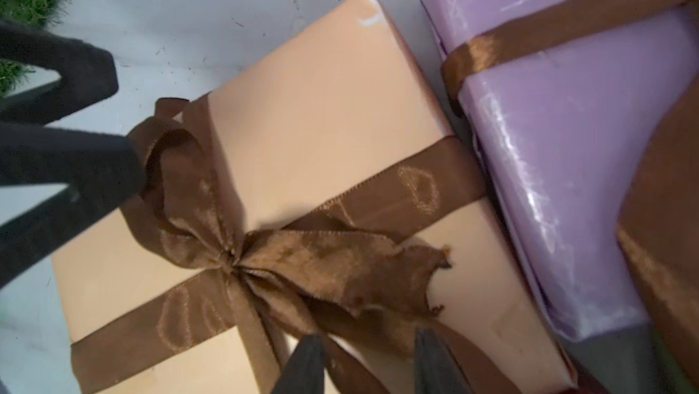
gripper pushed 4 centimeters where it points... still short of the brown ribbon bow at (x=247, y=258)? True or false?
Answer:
false
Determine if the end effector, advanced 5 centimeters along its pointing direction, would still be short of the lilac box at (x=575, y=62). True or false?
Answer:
false
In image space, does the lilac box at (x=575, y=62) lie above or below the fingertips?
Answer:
In the shot, the lilac box at (x=575, y=62) is above the fingertips.
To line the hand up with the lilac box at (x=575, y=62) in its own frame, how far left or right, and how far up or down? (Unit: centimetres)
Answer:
Go 5 centimeters to the right and 7 centimeters up.
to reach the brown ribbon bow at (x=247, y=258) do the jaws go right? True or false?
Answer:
false
